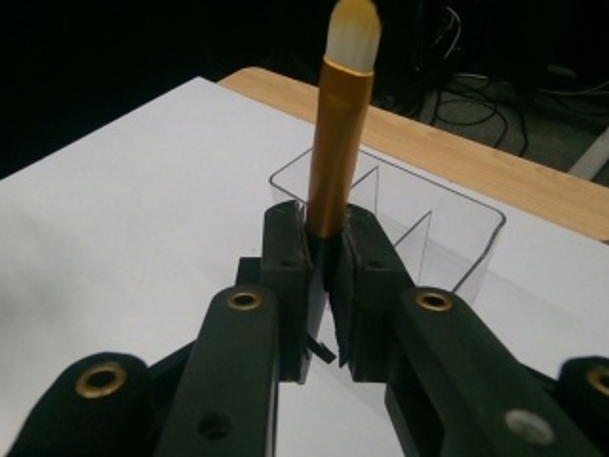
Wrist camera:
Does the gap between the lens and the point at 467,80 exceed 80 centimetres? Yes
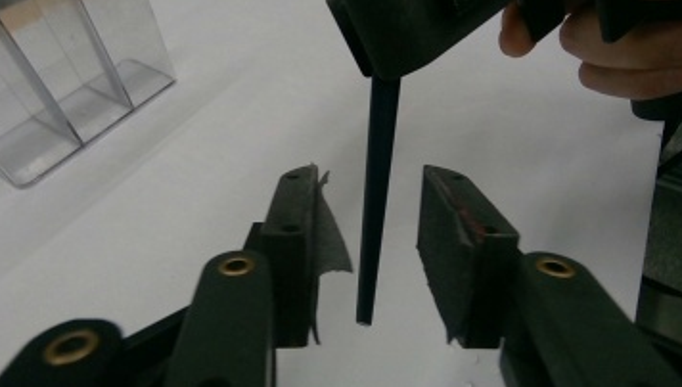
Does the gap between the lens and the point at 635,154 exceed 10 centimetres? Yes
